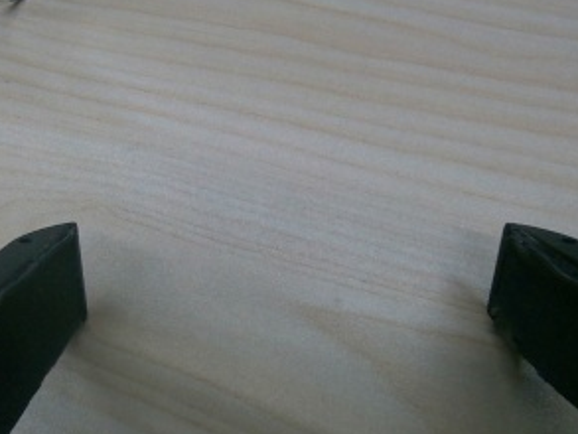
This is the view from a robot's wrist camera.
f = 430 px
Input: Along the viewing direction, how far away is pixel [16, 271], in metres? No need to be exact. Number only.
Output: 0.06
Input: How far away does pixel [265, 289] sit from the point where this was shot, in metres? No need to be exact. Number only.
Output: 0.10
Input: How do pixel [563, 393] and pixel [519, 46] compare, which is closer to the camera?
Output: pixel [563, 393]
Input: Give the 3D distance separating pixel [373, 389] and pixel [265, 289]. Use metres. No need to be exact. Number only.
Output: 0.03
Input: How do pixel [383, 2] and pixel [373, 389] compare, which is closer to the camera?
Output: pixel [373, 389]
